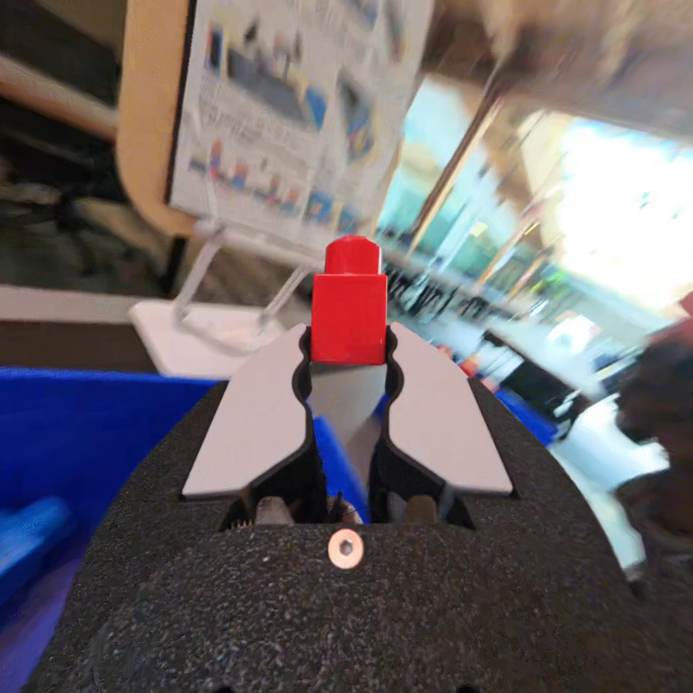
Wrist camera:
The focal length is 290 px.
> How much farther from the camera is the surface at x=619, y=45 than the surface at x=236, y=130?
Depth-wise, the surface at x=619, y=45 exceeds the surface at x=236, y=130 by 2.493 meters.
> Which is further off, the surface at x=351, y=440 or the surface at x=608, y=109?
Comparing the surface at x=351, y=440 with the surface at x=608, y=109, the object at greater depth is the surface at x=608, y=109.
> Checking: how far is the surface at x=236, y=130 from the surface at x=619, y=45?
The 3D distance between the surface at x=236, y=130 and the surface at x=619, y=45 comes to 4.534 meters.
> Are the camera and the surface at x=363, y=194 separated by more than 0.9 meters? Return a boolean.
false
> Quick sanity check: the surface at x=273, y=211 more than 0.6 meters out from the camera? Return a boolean.
false
> What depth would a depth sensor at the camera report for the surface at x=448, y=351?
The distance from the camera to the surface at x=448, y=351 is 2.315 meters.
